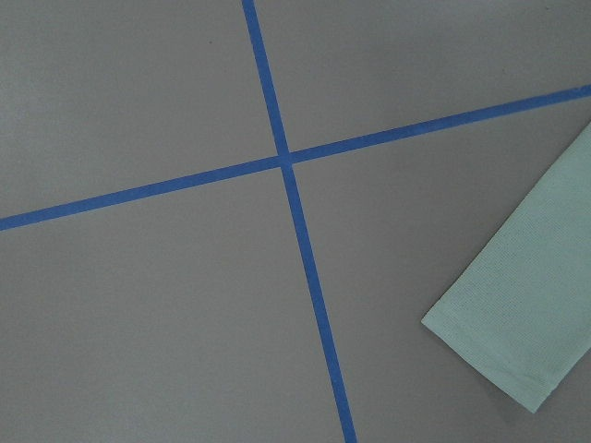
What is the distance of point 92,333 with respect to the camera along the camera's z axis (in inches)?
14.22

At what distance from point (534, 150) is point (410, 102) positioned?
116 millimetres

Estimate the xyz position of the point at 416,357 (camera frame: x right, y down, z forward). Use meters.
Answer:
(0.103, 0.114, 0.366)

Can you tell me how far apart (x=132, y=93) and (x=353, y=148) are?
0.194 m

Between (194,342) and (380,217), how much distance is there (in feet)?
0.626

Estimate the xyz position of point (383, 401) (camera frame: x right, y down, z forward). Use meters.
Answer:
(0.075, 0.151, 0.365)

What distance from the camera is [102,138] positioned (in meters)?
0.365

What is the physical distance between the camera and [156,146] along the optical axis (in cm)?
36.6

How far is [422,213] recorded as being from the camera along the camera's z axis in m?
0.370

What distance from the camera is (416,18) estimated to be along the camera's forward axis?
375mm

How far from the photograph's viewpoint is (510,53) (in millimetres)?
376

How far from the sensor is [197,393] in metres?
0.362

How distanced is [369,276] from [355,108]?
5.72 inches

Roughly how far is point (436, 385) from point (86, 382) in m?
0.296

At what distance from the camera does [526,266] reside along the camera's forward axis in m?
0.369

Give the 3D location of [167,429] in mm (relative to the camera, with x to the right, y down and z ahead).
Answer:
(-108, 173, 361)

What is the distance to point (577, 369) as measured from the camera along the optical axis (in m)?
0.369

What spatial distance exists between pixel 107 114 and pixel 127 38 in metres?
0.069
